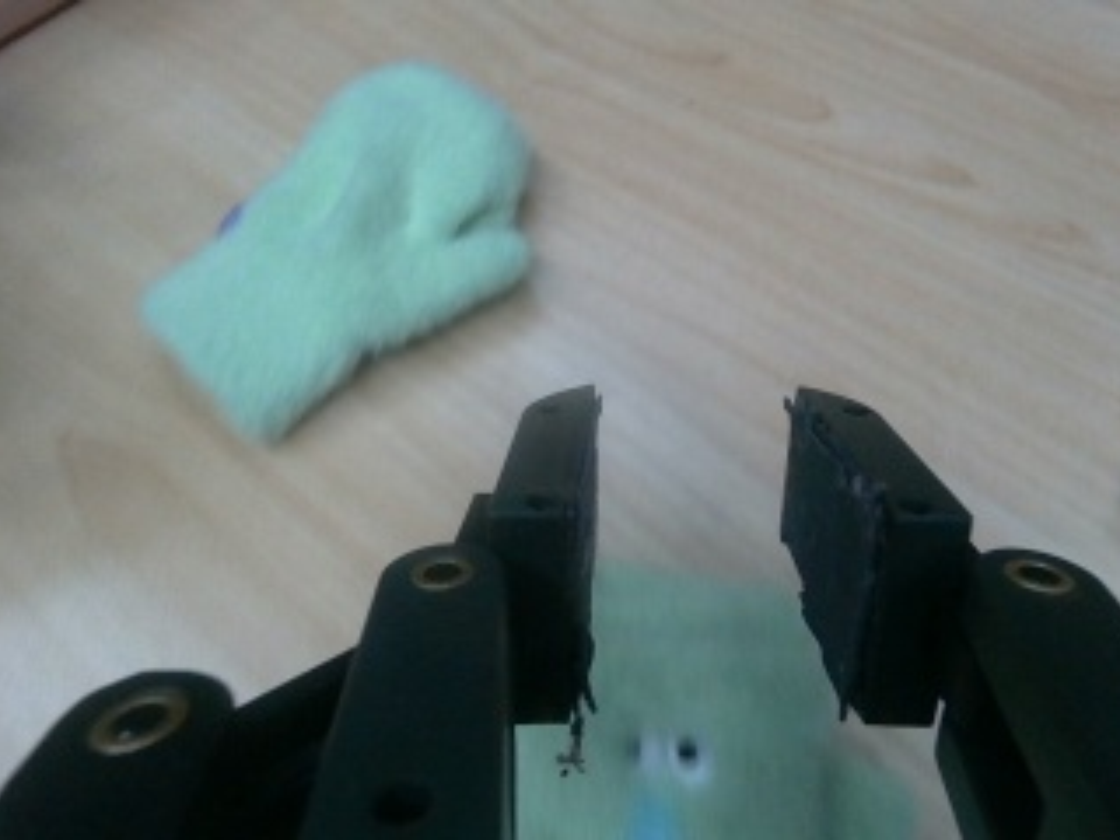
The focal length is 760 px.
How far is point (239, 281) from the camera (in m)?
0.20
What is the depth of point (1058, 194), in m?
0.23
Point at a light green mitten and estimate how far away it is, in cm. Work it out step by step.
Location: (376, 243)
Endpoints: (200, 388), (507, 117)
Size in the image = √((507 - 200)² + (388 - 117)²) = 409 px
Real size ≈ 10.7 cm
Depth = focal length × real size / size in the image = 760 × 10.7 / 409 = 19.9 cm
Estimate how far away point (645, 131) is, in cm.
24.5
